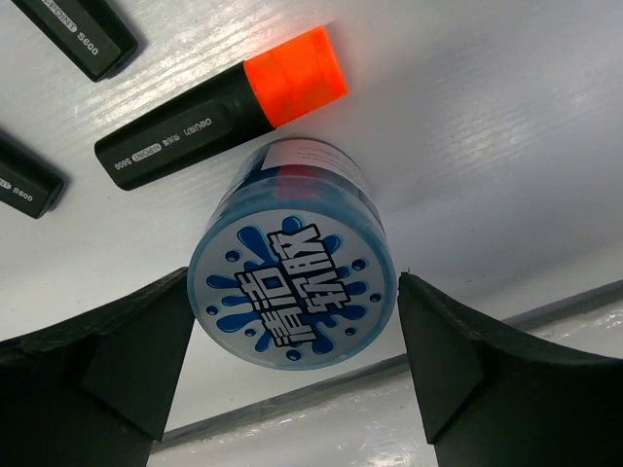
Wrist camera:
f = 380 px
est. length of the orange-capped highlighter at (284, 83): 10.3 cm
the orange-capped highlighter at (284, 83) breadth: 2.5 cm
the orange-capped highlighter at (284, 83) distance to camera: 13.8 cm
